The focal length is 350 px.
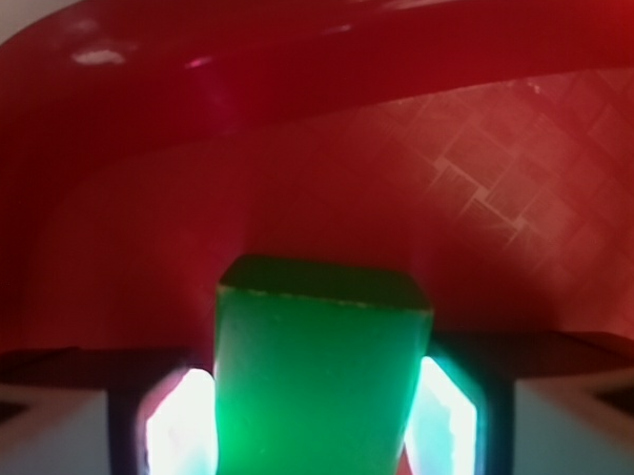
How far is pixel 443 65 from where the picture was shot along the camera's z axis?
0.08 meters

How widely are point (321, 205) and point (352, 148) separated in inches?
0.60

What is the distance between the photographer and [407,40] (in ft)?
0.26

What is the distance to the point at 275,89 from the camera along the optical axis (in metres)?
0.08

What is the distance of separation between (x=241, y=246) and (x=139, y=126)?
3.8cm

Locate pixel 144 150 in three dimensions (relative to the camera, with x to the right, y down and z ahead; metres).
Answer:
(-0.042, -0.021, 0.082)

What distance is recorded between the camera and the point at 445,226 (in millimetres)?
86

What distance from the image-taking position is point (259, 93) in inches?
3.14

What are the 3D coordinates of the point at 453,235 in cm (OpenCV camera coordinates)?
(3.4, 0.0, 8.7)

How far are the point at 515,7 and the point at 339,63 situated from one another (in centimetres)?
4.2

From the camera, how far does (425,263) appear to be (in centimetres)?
8.8

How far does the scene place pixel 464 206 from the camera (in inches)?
3.36

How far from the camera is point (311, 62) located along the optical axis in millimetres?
79

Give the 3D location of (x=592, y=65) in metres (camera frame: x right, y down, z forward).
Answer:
(0.066, -0.041, 0.079)

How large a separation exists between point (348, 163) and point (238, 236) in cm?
3.2

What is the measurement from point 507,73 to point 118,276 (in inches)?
4.28

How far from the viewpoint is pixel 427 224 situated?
8.6cm
